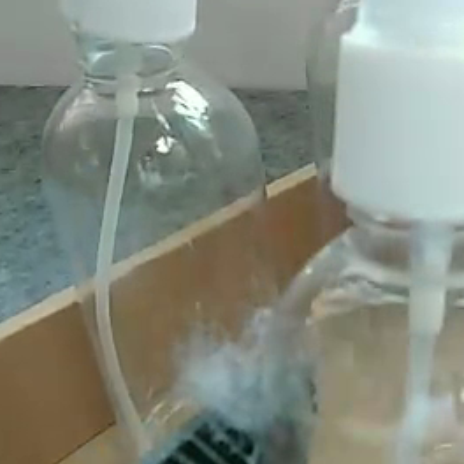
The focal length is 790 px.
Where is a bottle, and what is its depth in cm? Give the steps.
Pixel: (152, 145)
Edge pixels: (43, 160), (248, 117)
Size in the image = √((248 − 43)² + (160 − 117)²) = 209 px
Physical size ≈ 3.8 cm
Depth = focal length × physical size / size in the image = 790 × 3.8 / 209 = 14.4 cm
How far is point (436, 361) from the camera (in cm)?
8.4
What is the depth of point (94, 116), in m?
0.136
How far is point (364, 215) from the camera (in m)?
0.083
